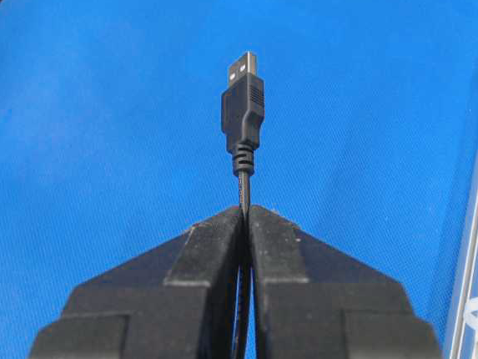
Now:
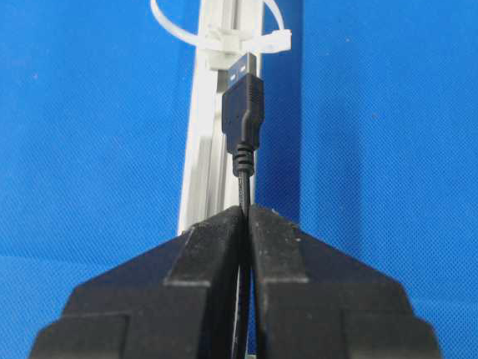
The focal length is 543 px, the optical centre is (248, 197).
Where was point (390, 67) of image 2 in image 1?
out of view
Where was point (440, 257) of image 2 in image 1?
out of view
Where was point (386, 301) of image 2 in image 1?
on the gripper
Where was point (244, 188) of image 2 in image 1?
moved
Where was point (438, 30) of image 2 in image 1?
out of view
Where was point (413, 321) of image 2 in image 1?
on the gripper
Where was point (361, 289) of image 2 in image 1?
on the gripper
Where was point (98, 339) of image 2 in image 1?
on the gripper
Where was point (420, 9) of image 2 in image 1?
out of view
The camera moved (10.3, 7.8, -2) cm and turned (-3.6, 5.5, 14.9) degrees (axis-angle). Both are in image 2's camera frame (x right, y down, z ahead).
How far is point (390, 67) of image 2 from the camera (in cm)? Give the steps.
Same point in image 1: out of view, so can't triangulate
Depth ≈ 27.8 cm
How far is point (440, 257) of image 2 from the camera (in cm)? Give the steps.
Same point in image 1: out of view, so can't triangulate
Depth ≈ 23.9 cm
